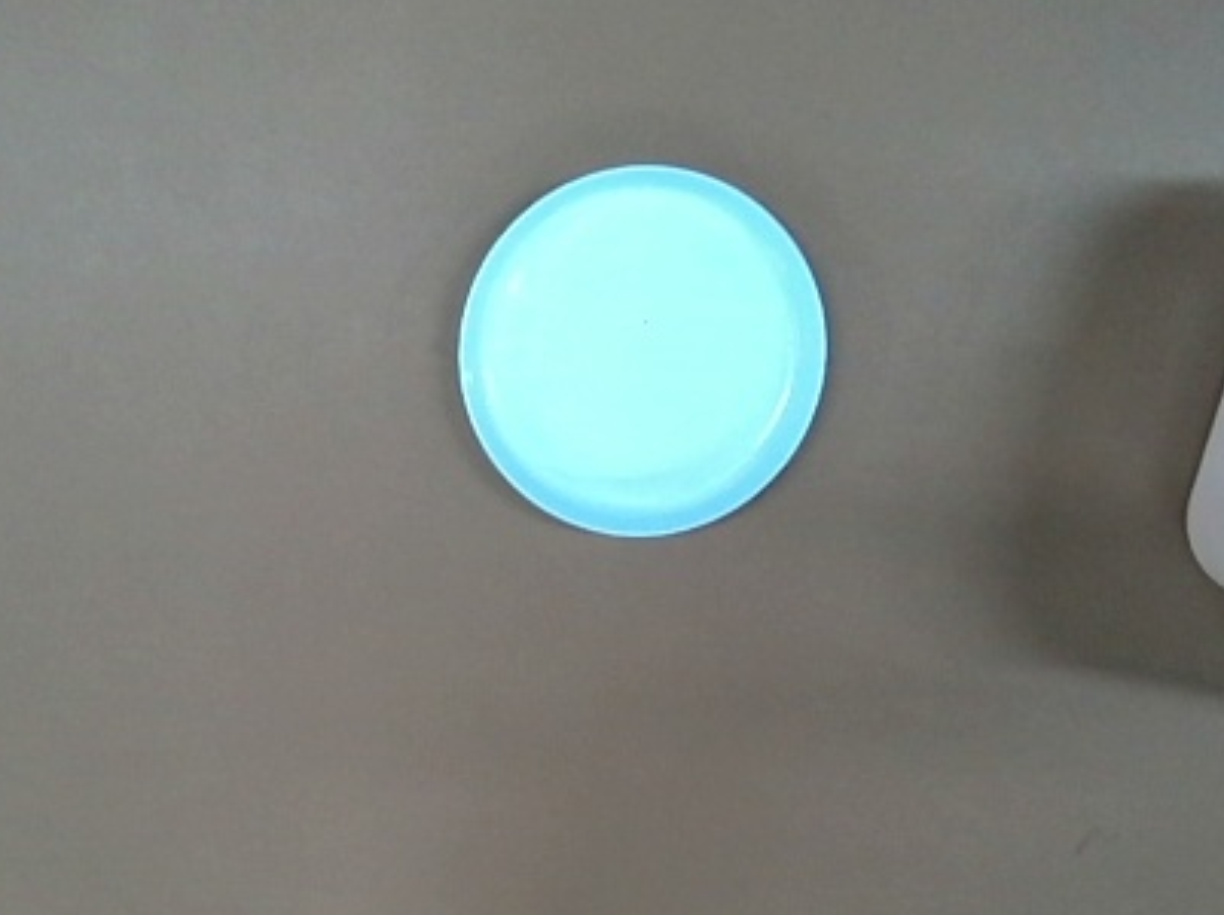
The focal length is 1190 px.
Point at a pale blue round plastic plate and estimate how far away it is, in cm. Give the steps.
Pixel: (648, 318)
Endpoints: (644, 166), (644, 535)
Size in the image = 535 - 166 = 369 px
Actual size ≈ 18.5 cm
Distance = focal length * actual size / size in the image = 1190 * 18.5 / 369 = 59.7 cm
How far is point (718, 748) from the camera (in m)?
0.664
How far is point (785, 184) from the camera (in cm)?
59.3
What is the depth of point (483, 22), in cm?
58.2
